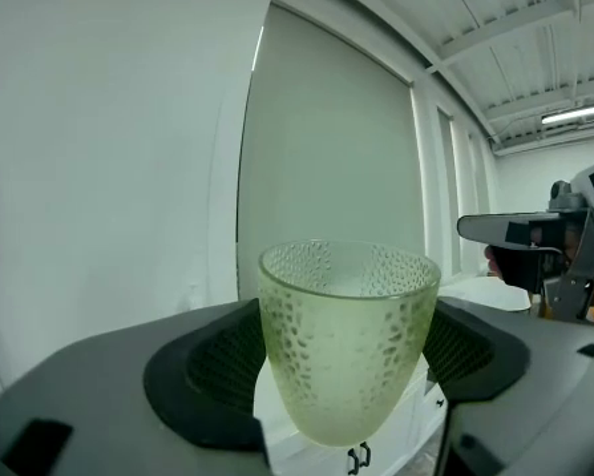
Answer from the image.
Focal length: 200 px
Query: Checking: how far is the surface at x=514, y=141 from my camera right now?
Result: 207.7 centimeters
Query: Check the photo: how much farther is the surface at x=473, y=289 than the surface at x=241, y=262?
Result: 33.5 centimeters
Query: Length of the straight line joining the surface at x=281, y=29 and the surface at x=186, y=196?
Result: 116.2 centimeters
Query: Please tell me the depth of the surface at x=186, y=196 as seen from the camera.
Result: 63.1 centimeters
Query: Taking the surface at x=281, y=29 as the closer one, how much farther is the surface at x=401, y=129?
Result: 50.9 centimeters
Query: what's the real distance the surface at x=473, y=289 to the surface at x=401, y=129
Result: 146.5 centimeters
